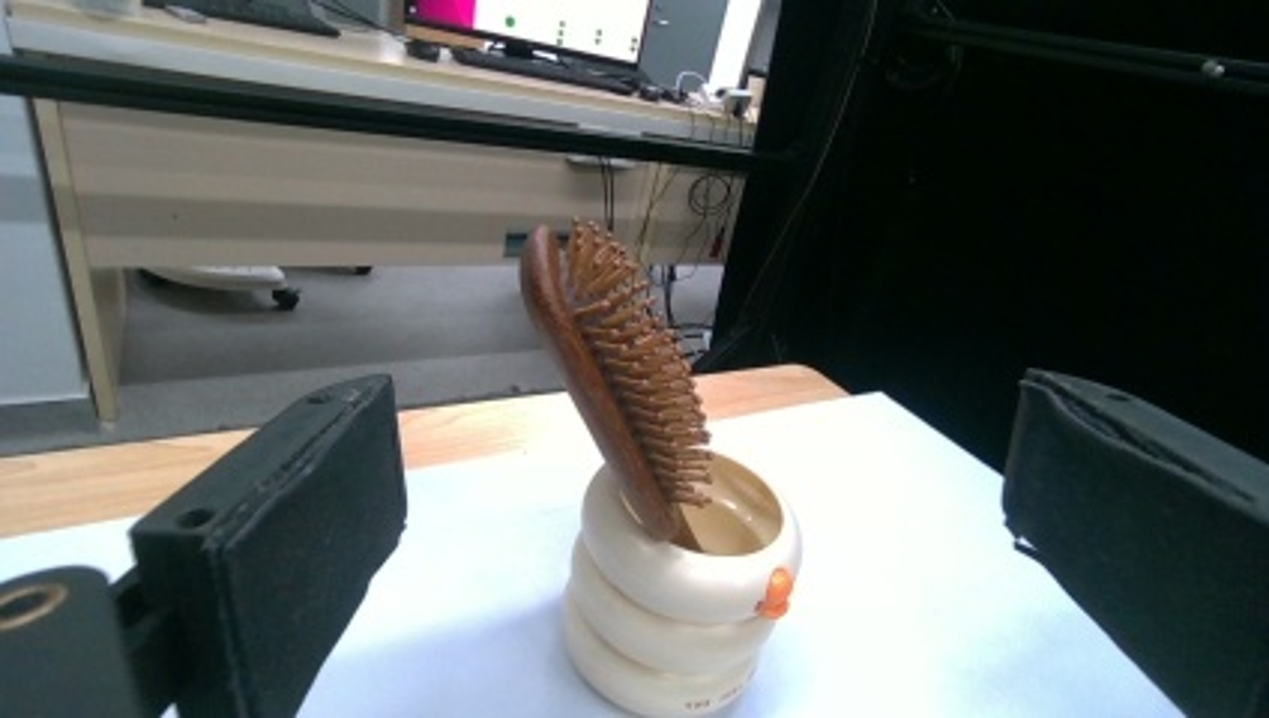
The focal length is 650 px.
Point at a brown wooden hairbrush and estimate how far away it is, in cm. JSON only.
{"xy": [585, 288], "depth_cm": 21.7}
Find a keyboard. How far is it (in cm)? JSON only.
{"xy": [531, 67], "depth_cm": 153.0}
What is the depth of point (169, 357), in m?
1.49
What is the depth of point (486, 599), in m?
0.34
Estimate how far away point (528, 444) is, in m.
0.49
